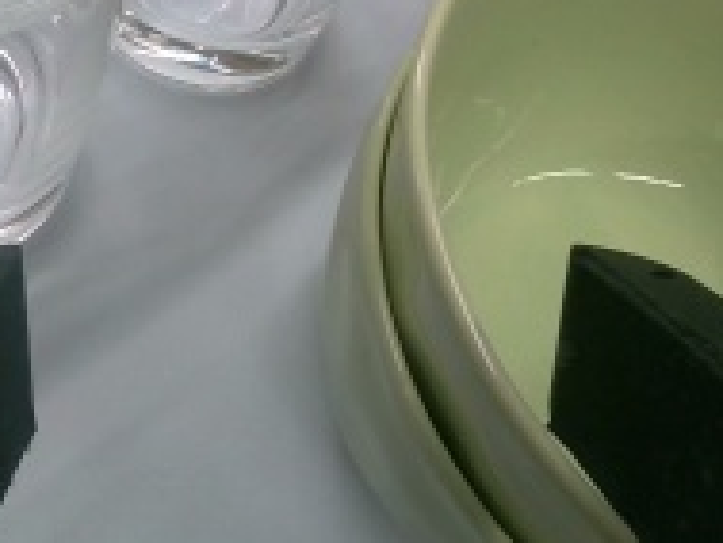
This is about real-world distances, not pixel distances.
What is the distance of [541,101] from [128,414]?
0.327ft

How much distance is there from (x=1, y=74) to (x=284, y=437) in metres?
0.09

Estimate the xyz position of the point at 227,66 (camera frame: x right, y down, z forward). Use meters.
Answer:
(-0.031, -0.048, 0.191)

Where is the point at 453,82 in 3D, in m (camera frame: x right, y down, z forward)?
(0.014, -0.031, 0.140)

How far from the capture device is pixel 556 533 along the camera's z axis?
4.00 inches

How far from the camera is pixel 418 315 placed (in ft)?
0.35

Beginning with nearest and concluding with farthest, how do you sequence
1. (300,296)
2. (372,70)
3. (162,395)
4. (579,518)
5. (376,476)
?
(579,518) → (376,476) → (162,395) → (300,296) → (372,70)

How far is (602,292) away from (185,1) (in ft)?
0.46

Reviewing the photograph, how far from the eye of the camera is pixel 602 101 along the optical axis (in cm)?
17.2

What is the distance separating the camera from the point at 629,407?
0.09 metres

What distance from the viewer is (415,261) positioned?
0.347ft

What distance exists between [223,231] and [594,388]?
0.336ft

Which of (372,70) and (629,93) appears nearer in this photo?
(629,93)

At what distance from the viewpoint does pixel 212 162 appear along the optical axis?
187 millimetres

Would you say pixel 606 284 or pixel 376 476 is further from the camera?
pixel 376 476

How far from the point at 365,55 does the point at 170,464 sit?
11.6 cm

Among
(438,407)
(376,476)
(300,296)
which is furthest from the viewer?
(300,296)

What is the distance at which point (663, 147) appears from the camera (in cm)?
18.1

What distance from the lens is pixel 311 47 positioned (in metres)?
0.21

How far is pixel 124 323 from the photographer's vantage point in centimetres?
16.4

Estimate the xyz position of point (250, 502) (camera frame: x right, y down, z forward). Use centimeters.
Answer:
(-2.2, 4.5, 16.2)
